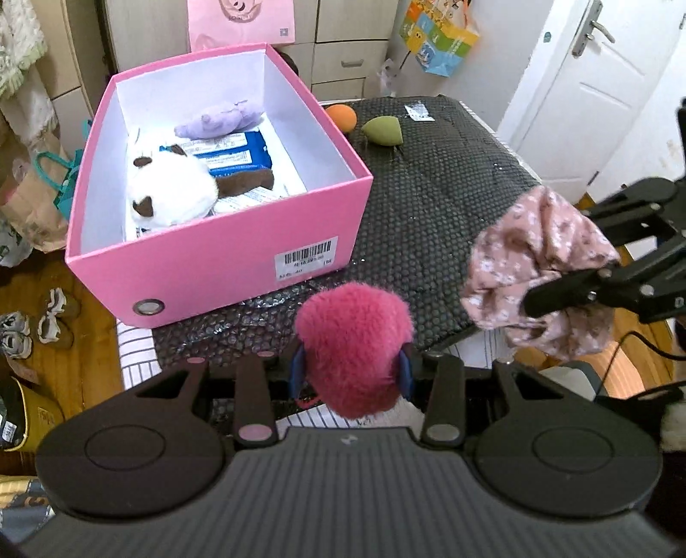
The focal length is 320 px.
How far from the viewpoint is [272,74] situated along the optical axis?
33.0cm

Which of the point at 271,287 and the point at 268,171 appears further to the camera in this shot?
the point at 268,171

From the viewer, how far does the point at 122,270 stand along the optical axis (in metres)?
0.160

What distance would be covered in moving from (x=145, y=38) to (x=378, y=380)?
109.9 cm

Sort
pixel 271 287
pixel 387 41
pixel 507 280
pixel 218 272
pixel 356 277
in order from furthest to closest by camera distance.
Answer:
1. pixel 387 41
2. pixel 356 277
3. pixel 271 287
4. pixel 218 272
5. pixel 507 280

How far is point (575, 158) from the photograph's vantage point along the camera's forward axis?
3.546 ft

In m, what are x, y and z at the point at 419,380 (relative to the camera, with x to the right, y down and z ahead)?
(0.024, 0.038, 0.100)

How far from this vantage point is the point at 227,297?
0.787ft

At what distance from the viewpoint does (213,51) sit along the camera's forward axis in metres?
0.301

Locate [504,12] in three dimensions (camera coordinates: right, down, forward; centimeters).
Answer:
(45.1, -71.8, 60.7)

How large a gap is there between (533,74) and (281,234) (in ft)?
2.929

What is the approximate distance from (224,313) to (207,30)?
0.856 metres

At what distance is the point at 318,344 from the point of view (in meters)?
0.128

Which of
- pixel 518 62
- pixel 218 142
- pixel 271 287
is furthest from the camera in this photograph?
pixel 518 62

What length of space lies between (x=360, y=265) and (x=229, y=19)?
861 millimetres

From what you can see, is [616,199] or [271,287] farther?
[271,287]

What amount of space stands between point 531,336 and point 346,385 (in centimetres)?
11.8

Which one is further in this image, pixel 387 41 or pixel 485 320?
pixel 387 41

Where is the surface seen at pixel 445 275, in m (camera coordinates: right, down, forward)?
(0.097, 0.010, 0.302)

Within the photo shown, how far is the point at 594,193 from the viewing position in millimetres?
1357

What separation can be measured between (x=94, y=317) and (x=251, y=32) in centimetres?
104.6

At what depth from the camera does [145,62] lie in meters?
0.708

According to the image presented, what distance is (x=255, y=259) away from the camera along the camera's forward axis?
0.216 meters
